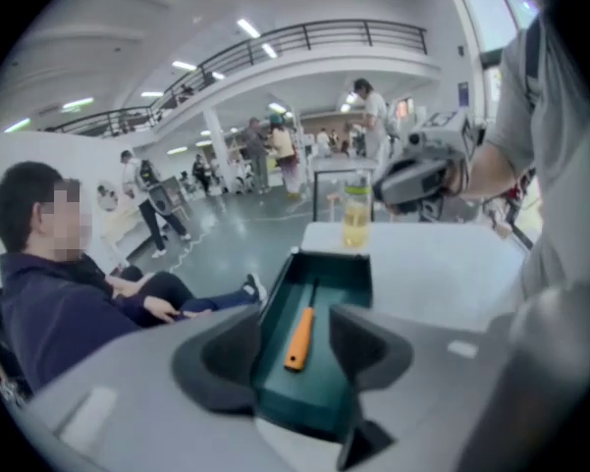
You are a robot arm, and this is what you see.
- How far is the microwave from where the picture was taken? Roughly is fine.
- no microwave visible
- Point to the screwdriver.
- x=299, y=339
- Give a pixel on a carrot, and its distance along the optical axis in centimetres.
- no carrot visible
